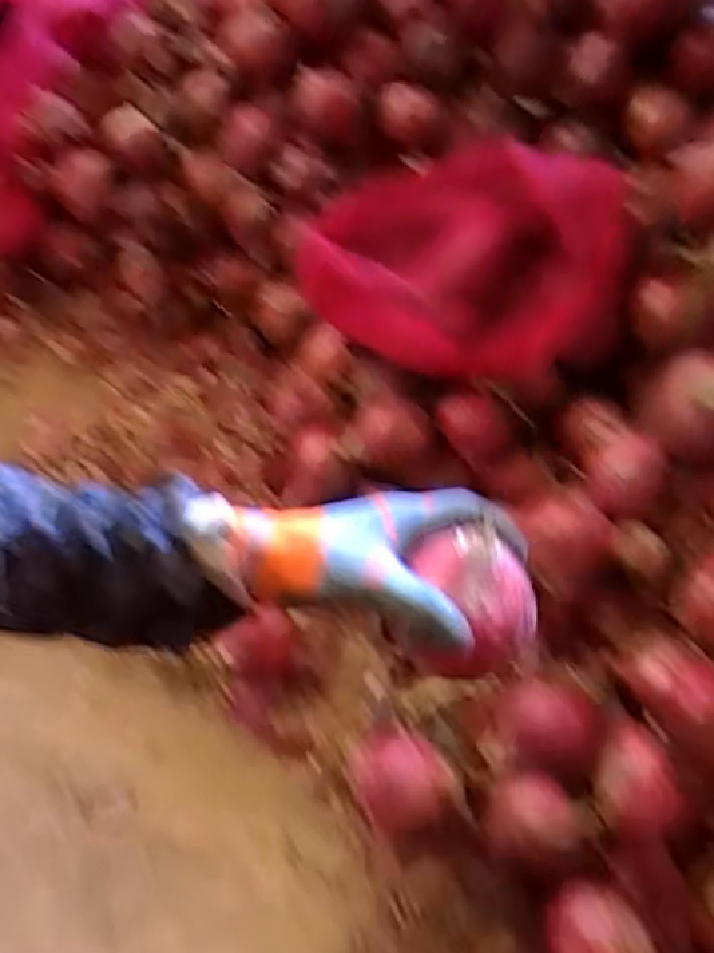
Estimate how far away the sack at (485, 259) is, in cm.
73.7
